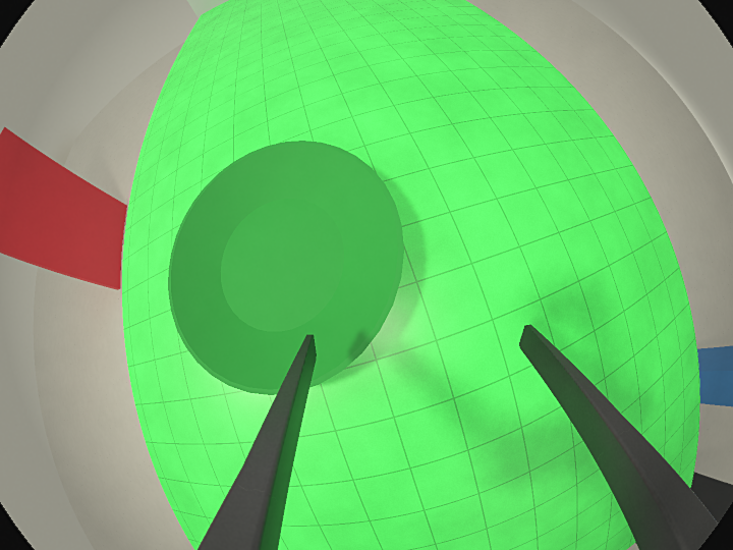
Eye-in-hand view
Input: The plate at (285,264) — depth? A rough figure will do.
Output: It's about 158 mm away.
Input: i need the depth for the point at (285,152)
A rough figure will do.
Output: Close to 159 mm.
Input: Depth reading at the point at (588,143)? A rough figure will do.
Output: It's about 156 mm away.
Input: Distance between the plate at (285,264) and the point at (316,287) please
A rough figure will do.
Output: Around 25 mm, point to point.
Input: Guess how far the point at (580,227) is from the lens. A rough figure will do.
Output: I'd say 143 mm.
